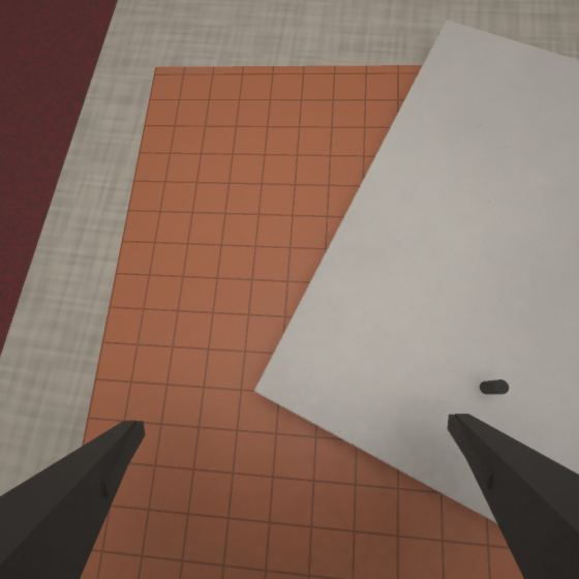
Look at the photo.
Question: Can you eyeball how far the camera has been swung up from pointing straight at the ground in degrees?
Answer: 16

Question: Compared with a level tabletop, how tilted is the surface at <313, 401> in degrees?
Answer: 0

